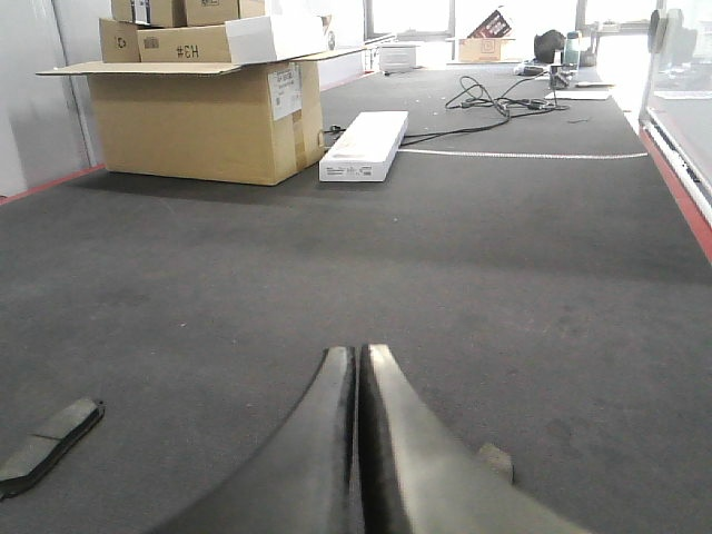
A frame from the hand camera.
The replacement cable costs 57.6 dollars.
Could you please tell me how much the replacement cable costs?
The replacement cable costs 57.6 dollars.
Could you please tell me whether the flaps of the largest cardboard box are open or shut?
They are open.
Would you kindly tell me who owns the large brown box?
The photo can't show that.
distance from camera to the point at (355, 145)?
126 cm
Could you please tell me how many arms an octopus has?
An octopus has eight arms.
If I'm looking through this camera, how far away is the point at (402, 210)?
98 cm
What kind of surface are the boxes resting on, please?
A dark, flat surface.
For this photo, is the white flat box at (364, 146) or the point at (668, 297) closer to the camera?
the point at (668, 297)
